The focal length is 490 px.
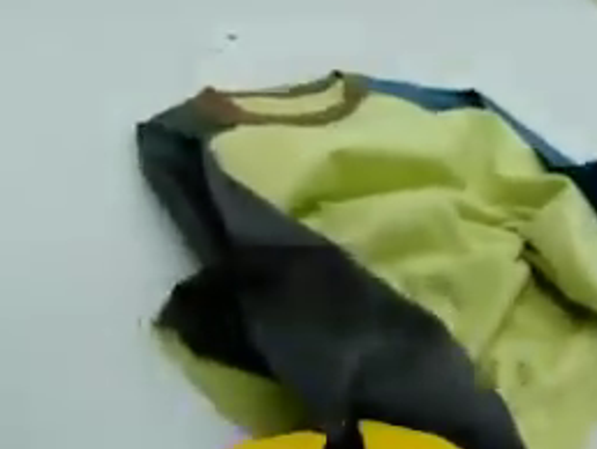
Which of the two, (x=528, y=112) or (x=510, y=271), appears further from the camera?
(x=528, y=112)

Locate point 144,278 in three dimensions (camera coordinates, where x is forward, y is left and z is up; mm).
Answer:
(235, 76, -27)

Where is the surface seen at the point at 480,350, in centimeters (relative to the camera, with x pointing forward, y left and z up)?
(22.2, -8.7, -6.2)

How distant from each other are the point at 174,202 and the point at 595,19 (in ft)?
3.50

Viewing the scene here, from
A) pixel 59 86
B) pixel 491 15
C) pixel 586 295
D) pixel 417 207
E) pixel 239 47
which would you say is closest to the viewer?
pixel 586 295

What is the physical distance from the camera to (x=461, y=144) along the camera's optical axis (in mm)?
327

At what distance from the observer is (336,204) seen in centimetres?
28.3

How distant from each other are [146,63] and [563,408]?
389mm

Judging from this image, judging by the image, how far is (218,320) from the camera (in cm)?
20.8

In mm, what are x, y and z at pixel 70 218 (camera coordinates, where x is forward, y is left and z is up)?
(253, 127, 2)

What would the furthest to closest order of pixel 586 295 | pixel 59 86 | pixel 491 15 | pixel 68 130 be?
pixel 491 15, pixel 59 86, pixel 68 130, pixel 586 295

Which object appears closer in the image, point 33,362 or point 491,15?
point 33,362

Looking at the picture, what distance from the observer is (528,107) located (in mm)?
449

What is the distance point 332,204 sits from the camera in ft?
0.93

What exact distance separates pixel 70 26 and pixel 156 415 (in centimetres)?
39.6

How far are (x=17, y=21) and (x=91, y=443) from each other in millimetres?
441

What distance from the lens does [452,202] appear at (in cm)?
27.8

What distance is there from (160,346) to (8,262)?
0.318 feet

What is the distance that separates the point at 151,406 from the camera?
18.9 cm

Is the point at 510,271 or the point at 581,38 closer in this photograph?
the point at 510,271

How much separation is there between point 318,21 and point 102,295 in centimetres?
40.0

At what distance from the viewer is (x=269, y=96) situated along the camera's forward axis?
365 mm

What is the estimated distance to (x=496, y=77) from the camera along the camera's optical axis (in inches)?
19.20
